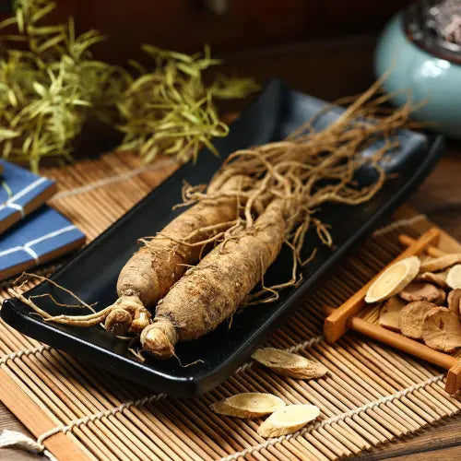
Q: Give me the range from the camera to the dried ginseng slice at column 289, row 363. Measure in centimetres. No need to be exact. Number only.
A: 57
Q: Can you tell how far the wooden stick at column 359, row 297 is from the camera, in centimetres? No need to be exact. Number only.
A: 60
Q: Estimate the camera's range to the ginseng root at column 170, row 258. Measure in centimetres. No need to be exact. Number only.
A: 58
